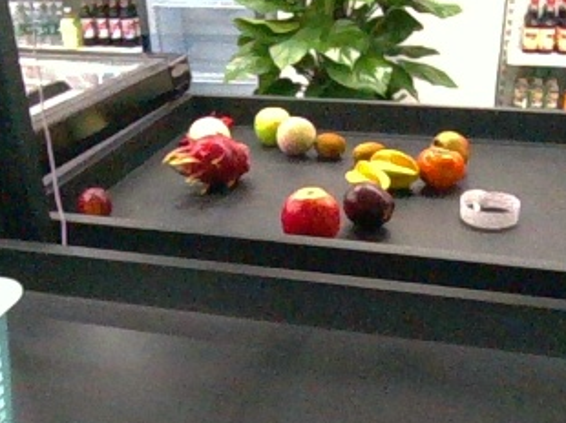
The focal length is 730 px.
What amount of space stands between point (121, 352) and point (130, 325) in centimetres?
6.3

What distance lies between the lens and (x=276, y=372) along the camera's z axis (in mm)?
835

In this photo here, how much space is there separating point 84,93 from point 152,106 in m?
0.190

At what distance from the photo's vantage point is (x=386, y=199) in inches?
46.02

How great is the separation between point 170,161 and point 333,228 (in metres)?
0.360

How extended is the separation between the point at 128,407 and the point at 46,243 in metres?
0.402

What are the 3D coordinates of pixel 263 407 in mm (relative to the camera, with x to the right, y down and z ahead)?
(-21, 215, 780)

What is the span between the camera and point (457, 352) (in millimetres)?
856

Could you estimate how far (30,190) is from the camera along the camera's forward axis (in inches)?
42.81

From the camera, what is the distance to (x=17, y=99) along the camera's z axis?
105.0 cm

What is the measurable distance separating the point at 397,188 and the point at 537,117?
1.352 ft

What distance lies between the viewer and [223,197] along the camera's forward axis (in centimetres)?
131.5

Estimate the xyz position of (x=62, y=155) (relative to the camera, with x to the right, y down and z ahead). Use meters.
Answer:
(-0.399, -0.098, 1.366)

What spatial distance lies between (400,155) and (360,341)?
20.93 inches

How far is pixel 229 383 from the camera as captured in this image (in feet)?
2.695

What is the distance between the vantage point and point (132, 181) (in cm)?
140.9

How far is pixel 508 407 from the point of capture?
759 millimetres

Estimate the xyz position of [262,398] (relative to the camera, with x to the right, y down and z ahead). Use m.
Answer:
(-0.023, 0.208, 0.794)
